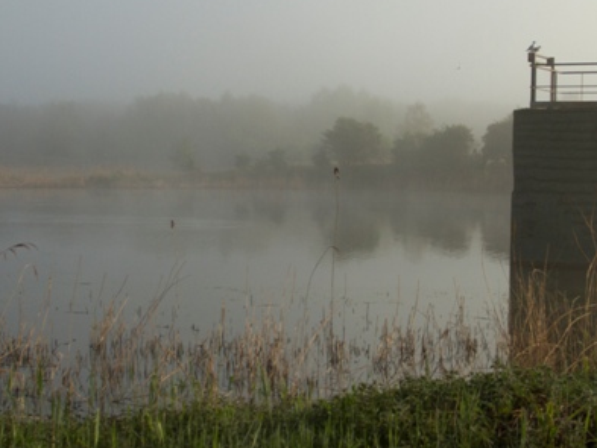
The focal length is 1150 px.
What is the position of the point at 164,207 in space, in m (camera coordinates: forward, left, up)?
(49.87, 5.69, 0.72)

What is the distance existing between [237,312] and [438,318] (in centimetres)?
268

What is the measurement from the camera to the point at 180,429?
22.2 ft

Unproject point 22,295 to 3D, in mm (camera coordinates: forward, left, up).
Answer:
(16518, 3867, -1002)

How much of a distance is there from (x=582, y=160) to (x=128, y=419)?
56.0 feet

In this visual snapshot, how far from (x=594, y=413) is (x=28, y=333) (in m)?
8.85

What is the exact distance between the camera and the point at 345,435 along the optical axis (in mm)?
6061

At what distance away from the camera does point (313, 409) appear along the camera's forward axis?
6882mm

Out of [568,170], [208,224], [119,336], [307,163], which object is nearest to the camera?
[119,336]

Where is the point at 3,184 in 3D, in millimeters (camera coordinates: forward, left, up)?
(69636, 17382, 2346)

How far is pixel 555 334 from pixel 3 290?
9389 mm

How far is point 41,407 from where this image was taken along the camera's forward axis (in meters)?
8.89

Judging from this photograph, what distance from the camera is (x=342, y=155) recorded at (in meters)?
64.9

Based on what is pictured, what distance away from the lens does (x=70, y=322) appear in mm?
14991

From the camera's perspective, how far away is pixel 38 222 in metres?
35.8

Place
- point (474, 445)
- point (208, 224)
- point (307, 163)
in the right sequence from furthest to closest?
point (307, 163) > point (208, 224) > point (474, 445)

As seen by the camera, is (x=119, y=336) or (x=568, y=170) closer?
(x=119, y=336)

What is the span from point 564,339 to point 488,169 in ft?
143

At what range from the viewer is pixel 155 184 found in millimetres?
74138

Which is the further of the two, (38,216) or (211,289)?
(38,216)

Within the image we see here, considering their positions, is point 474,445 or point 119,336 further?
point 119,336

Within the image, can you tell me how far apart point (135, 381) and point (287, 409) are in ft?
13.5

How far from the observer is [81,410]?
360 inches
